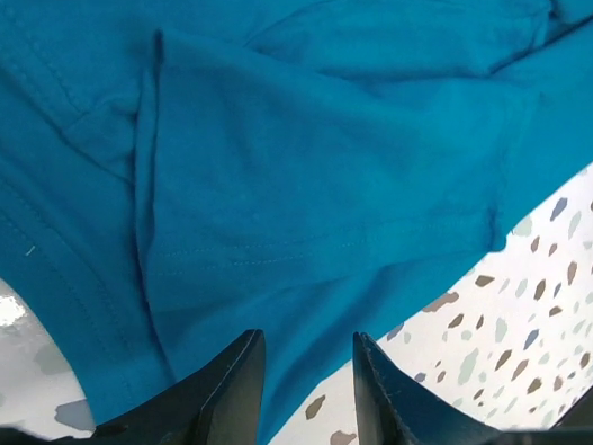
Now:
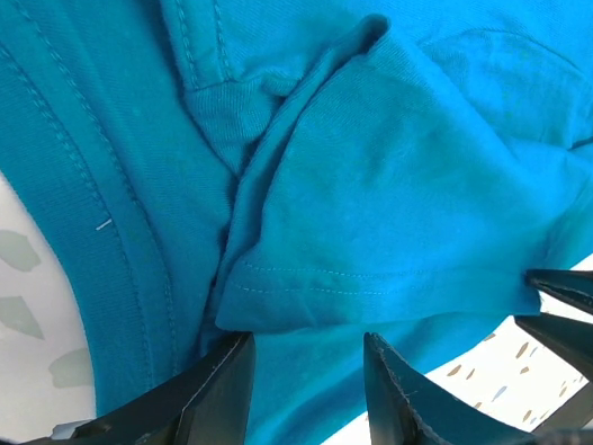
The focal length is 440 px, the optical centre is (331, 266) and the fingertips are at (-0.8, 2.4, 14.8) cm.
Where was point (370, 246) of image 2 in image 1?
[276, 216]
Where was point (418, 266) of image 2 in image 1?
[340, 225]
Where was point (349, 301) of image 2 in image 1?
[273, 268]
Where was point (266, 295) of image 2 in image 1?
[182, 275]
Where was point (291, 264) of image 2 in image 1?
[197, 245]
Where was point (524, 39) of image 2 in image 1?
out of view
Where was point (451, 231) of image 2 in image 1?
[363, 186]
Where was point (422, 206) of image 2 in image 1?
[319, 171]
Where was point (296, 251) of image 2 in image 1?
[197, 235]
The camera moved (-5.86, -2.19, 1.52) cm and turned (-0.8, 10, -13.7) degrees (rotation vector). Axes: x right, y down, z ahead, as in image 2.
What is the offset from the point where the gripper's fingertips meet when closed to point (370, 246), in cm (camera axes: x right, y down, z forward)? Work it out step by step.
In image 1: (276, 216)
Lens distortion: small
Without the rotation = (276, 216) rotated by (0.8, -10, 13.7) degrees = (211, 186)
Disparity in x = 211 - 370 = -159 px
Pixels from centre = 211 - 331 = -120 px
Depth = (focal length × move right - pixels from centre × move ahead) / disparity = (440 × (-5.86) - (-120) × 1.52) / (-159) = (-2578.4 - (-182.4)) / (-159) = -2396 / (-159) = 15.1 cm
Right of the camera = (x - centre x) × depth / focal length = (370 - 331) × 15.1 / 440 = 1.3 cm
Down from the camera = (y - centre y) × depth / focal length = (246 - 266) × 15.1 / 440 = -0.7 cm
From the fingertips = (right, down, depth) - fingertips = (1.3, -0.7, 15.1) - (-0.8, 2.4, 14.8) = (2.1, -3.1, 0.3) cm
Would closing now pinch that exact spot? no
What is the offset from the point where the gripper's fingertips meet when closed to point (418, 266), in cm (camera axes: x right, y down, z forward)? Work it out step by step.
In image 1: (340, 225)
Lens distortion: small
Without the rotation = (340, 225) rotated by (0.8, -10, 13.7) degrees = (274, 213)
Disparity in x = 274 - 418 = -144 px
Pixels from centre = 274 - 331 = -57 px
Depth = (focal length × move right - pixels from centre × move ahead) / disparity = (440 × (-5.86) - (-57) × 1.52) / (-144) = (-2578.4 - (-86.64)) / (-144) = -2491.76 / (-144) = 17.3 cm
Right of the camera = (x - centre x) × depth / focal length = (418 - 331) × 17.3 / 440 = 3.4 cm
Down from the camera = (y - centre y) × depth / focal length = (266 - 266) × 17.3 / 440 = 0.0 cm
From the fingertips = (right, down, depth) - fingertips = (3.4, 0.0, 17.3) - (-0.8, 2.4, 14.8) = (4.2, -2.4, 2.5) cm
Would closing now pinch that exact spot? no
